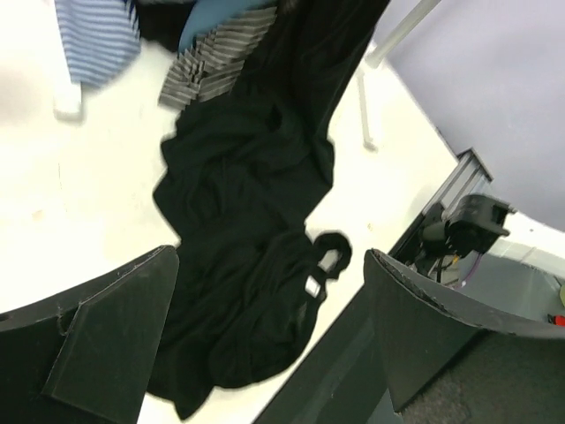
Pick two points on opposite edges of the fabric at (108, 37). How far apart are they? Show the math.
Physical span ~ 9.3 cm
Edges: (63, 46), (137, 32)
Apparent span = sqrt((137 - 63)**2 + (46 - 32)**2) = 75 px
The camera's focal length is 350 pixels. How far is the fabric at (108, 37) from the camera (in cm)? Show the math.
Depth = focal length * physical span / apparent span = 350 * 9.3 / 75 = 43.4 cm
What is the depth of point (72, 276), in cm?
37.5
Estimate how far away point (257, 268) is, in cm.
38.9
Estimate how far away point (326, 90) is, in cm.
46.0
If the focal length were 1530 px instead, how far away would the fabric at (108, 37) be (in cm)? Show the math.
Depth = focal length * physical span / apparent span = 1530 * 9.3 / 75 = 189.7 cm
